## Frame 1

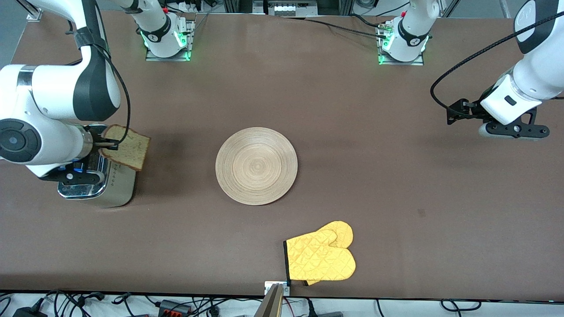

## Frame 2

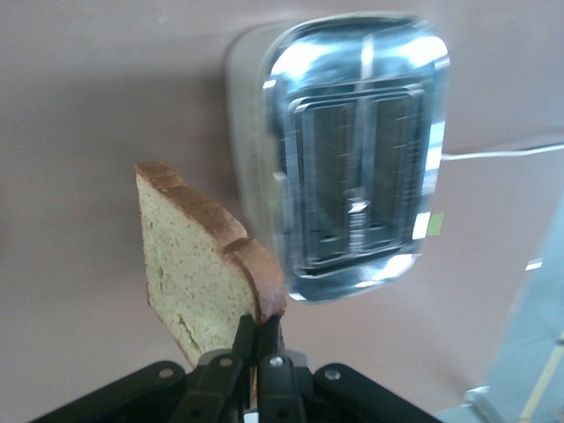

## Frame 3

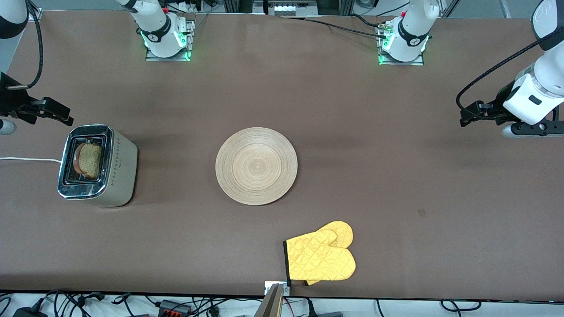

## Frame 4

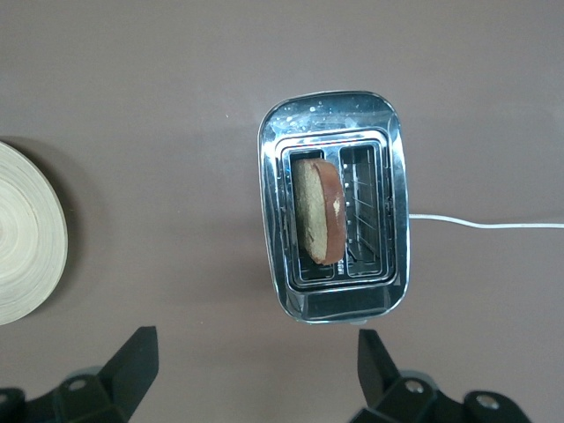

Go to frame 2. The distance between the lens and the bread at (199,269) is 183 mm.
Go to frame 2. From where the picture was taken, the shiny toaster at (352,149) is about 278 mm away.
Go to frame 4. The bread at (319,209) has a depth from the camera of 326 mm.
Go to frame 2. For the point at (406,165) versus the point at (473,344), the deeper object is the point at (473,344).
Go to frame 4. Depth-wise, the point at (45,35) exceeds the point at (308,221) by 136 mm.
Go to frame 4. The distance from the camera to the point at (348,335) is 575 mm.
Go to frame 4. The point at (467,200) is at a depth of 542 mm.
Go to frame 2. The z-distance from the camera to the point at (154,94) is 374 mm.
